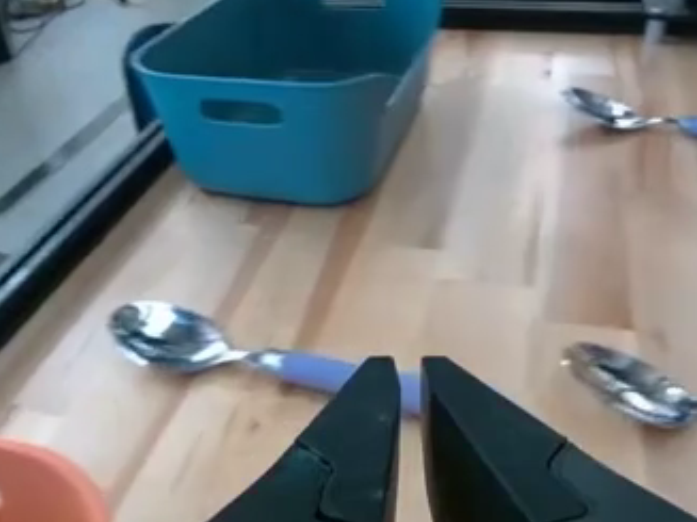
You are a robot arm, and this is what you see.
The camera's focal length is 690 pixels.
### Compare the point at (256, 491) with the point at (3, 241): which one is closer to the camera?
point at (256, 491)

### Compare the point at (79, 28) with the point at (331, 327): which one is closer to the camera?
point at (331, 327)

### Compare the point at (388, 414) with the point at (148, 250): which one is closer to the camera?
point at (388, 414)

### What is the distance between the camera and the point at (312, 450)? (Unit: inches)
2.8

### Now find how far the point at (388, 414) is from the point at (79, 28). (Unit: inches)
149.7

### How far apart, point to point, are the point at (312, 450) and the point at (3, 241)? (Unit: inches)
86.3

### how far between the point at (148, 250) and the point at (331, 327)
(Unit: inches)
4.8

